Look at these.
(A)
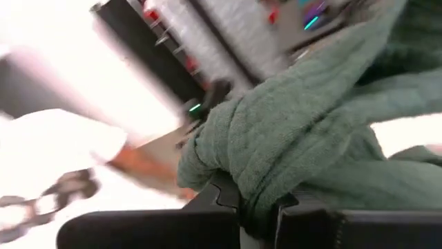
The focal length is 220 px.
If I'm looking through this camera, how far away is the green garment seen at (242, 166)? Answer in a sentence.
I'd estimate 3.1 inches.
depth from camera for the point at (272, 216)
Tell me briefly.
2.6 inches or so.
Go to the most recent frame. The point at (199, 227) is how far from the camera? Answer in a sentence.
It's 1.4 inches away.
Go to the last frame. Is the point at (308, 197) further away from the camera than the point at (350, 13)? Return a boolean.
false
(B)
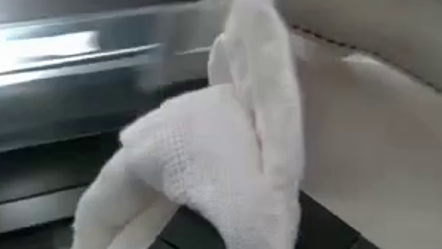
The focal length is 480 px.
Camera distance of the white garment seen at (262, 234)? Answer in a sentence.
Its depth is about 2.9 inches.
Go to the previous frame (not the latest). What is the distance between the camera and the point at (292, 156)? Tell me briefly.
Approximately 3.0 inches.
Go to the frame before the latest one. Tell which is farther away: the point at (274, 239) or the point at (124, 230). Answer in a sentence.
The point at (274, 239) is more distant.
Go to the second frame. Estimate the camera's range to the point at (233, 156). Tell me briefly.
Roughly 3.7 inches.
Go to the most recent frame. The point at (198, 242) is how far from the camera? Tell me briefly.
Roughly 2.9 inches.
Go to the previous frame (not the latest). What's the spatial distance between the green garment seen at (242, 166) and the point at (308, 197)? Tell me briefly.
roughly 1.0 inches
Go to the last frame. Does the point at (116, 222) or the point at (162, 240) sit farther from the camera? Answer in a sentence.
The point at (116, 222) lies farther out.
